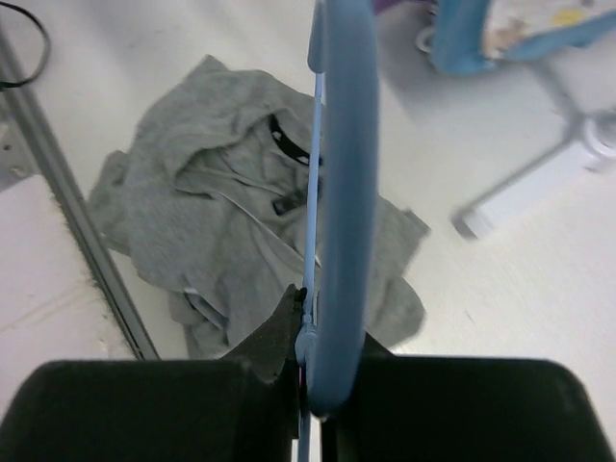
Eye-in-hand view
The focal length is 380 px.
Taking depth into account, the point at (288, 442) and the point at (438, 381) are 42 mm apart.
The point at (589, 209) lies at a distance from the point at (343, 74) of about 447 mm.
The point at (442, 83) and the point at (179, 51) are 295 mm apart.
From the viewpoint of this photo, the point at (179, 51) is 417 mm away.
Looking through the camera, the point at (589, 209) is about 391 mm away.
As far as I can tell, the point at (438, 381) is 33 mm from the camera.
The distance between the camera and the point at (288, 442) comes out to 65 mm.
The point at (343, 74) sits 48 mm from the camera.
